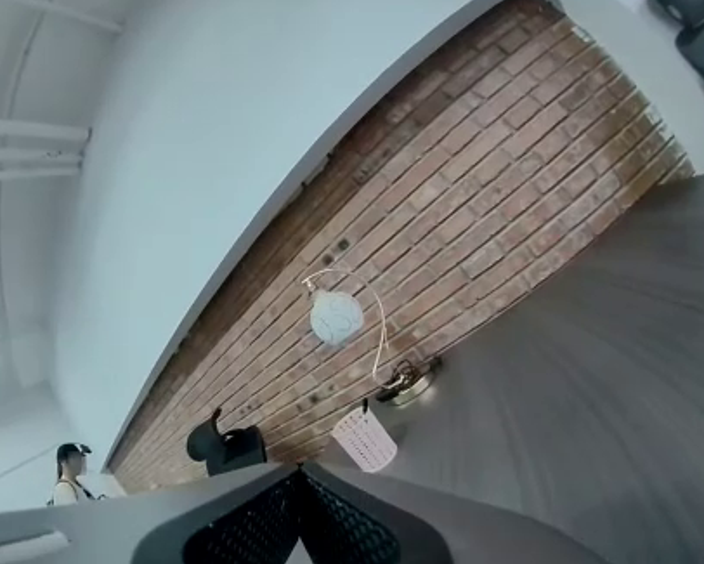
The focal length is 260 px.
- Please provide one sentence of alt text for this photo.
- A tilted wide-angle view from above a gripper shows a grey surface with several small objects beside a brick wall, with a person in the background.
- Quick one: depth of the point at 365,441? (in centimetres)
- 41.7cm
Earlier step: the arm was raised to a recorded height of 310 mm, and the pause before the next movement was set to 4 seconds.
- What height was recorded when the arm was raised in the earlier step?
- 310 mm
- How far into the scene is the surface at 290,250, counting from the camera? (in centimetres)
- 88.5cm
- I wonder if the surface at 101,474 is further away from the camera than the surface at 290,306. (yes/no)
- yes
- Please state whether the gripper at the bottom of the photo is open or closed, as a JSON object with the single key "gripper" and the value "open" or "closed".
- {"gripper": "closed"}
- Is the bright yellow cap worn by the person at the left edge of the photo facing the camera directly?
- The cap worn by that person is black or very dark, not bright yellow.
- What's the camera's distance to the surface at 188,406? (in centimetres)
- 117.0cm
